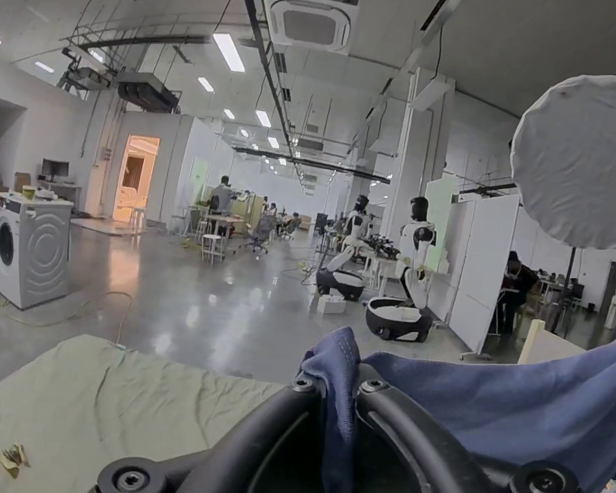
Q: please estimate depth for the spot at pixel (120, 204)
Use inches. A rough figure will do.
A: 247 in.
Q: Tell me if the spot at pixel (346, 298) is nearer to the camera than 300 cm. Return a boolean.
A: False
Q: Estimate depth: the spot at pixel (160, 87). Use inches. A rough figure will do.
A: 215 in.
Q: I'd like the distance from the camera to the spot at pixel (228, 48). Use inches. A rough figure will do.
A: 140 in.
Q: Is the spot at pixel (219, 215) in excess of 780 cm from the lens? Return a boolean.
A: False
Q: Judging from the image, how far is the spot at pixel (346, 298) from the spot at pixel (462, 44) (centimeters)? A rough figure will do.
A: 511 cm.
